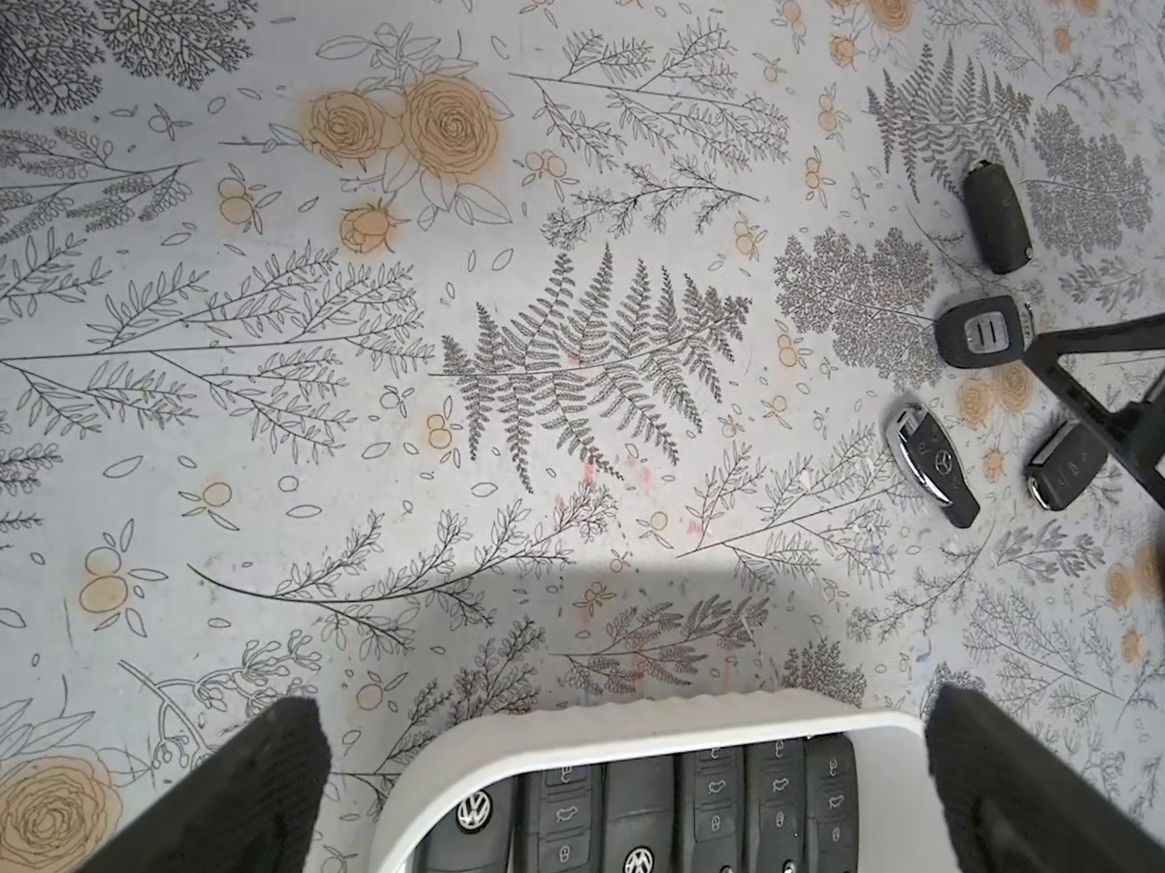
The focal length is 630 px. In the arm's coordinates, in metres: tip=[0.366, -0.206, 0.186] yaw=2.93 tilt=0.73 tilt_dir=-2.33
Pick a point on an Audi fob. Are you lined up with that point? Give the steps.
Audi fob: at (559, 795)
Going straight down, the gripper lands at: (434, 554)
Error right in the picture ≈ 0.048 m
Error up in the picture ≈ -0.087 m
Picture right, in the arm's axes = (cos(yaw), sin(yaw)) = (cos(2.93), sin(2.93)) = (-0.978, 0.210)
Picture up, in the arm's axes = (-sin(yaw), cos(yaw)) = (-0.210, -0.978)
Move = error right · picture right + error up · picture up = 0.048 · (-0.978, 0.210) + (-0.087) · (-0.210, -0.978) = (-0.029, 0.095) m
New position = tip + move = (0.366, -0.206) + (-0.029, 0.095) = (0.337, -0.111) m
Length of the move = √((-0.029)² + 0.095²) = 0.099 m
Lined up (within 0.02 m)? 0.099 ≥ 0.02, so no
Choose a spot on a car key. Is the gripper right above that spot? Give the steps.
Car key: at (833, 811)
Going straight down, the gripper lands at: (434, 554)
Error right in the picture ≈ 0.184 m
Error up in the picture ≈ -0.120 m
Picture right, in the arm's axes = (cos(yaw), sin(yaw)) = (cos(2.93), sin(2.93)) = (-0.978, 0.210)
Picture up, in the arm's axes = (-sin(yaw), cos(yaw)) = (-0.210, -0.978)
Move = error right · picture right + error up · picture up = 0.184 · (-0.978, 0.210) + (-0.120) · (-0.210, -0.978) = (-0.155, 0.156) m
New position = tip + move = (0.366, -0.206) + (-0.155, 0.156) = (0.211, -0.050) m
Length of the move = √((-0.155)² + 0.156²) = 0.220 m
Lined up (within 0.02 m)? 0.220 ≥ 0.02, so no
